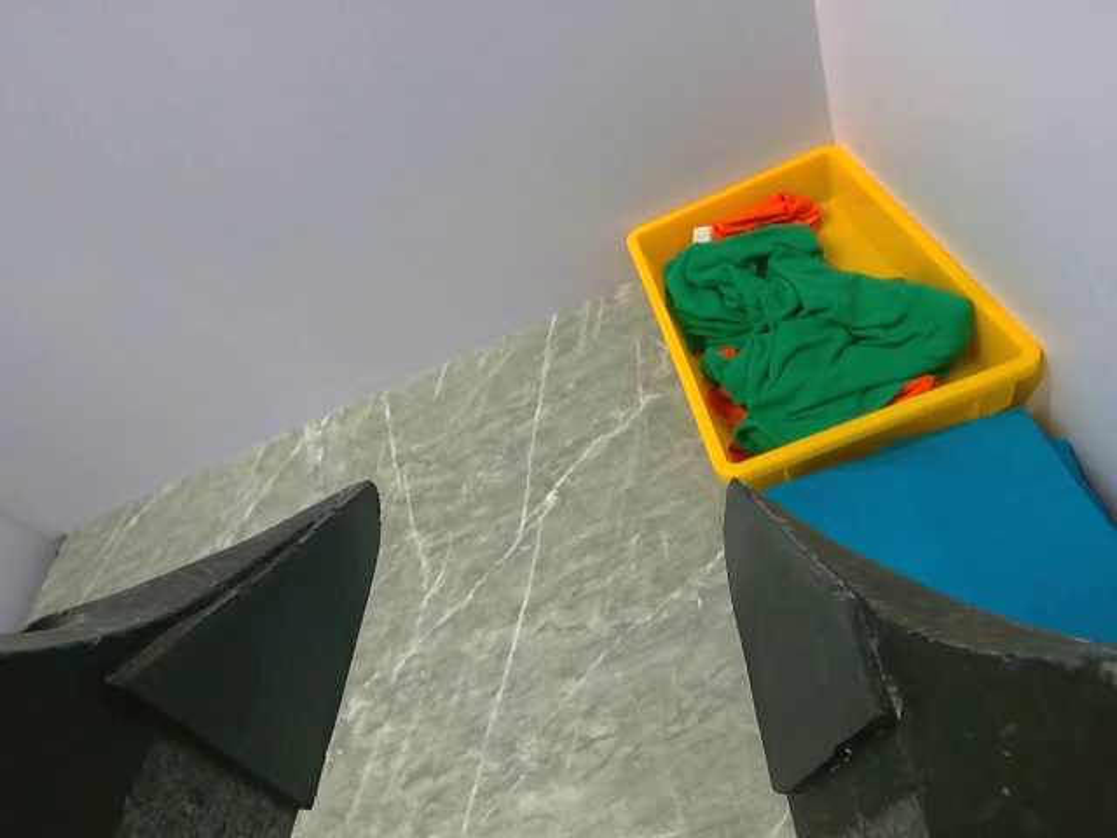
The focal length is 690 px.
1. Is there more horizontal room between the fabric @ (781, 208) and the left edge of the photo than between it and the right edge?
Yes
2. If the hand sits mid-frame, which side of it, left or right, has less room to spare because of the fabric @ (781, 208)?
Right
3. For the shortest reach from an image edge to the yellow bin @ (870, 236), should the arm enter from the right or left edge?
Right
